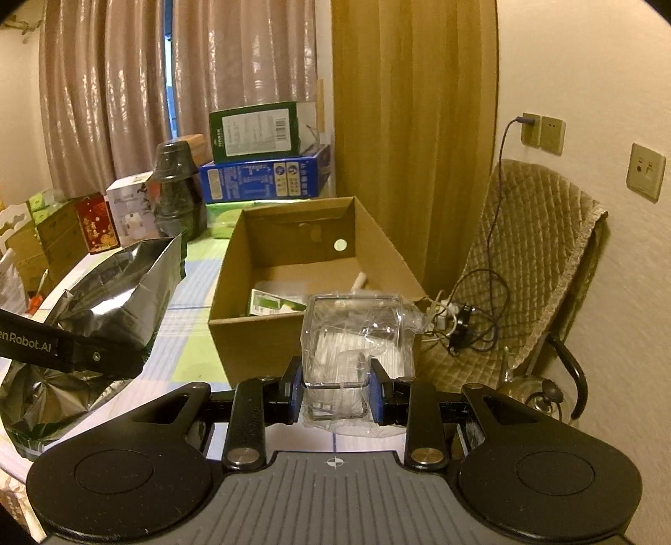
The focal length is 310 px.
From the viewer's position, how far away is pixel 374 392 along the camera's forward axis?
0.357 ft

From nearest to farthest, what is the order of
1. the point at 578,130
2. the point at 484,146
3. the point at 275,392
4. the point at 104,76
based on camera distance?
the point at 275,392, the point at 578,130, the point at 484,146, the point at 104,76

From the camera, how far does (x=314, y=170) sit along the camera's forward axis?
2.083 feet

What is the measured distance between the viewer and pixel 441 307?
3.093 ft

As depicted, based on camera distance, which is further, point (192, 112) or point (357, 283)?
point (192, 112)

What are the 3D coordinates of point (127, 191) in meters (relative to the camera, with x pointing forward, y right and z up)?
(0.652, -0.530, 0.254)

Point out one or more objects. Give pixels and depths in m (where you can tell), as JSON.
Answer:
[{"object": "clear plastic container", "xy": [357, 335]}, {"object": "cardboard box", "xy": [293, 268], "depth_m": 0.611}]

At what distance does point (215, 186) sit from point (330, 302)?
0.635 metres

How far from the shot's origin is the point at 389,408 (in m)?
0.094

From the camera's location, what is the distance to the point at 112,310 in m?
0.148

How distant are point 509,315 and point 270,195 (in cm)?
65.9

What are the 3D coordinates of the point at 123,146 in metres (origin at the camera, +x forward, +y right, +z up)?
(1.370, -1.212, 0.826)

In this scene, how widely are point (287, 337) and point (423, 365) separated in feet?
2.053

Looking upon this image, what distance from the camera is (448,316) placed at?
0.901m

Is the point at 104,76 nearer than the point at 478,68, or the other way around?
the point at 478,68

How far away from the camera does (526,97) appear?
615mm

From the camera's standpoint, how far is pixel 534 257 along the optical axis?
0.633 meters

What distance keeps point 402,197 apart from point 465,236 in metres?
0.282
